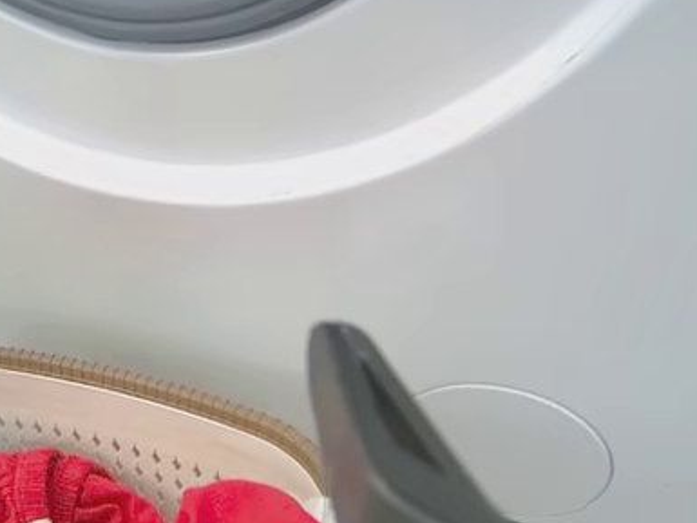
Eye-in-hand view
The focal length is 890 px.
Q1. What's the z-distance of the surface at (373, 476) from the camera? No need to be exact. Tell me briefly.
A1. It's about 9 centimeters away.

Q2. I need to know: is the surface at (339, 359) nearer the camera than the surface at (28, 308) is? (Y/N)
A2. Y.

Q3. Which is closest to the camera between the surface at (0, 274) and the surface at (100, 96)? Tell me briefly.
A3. The surface at (100, 96) is closer to the camera.

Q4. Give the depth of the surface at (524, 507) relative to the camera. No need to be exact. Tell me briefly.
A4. Somewhere near 55 centimeters.

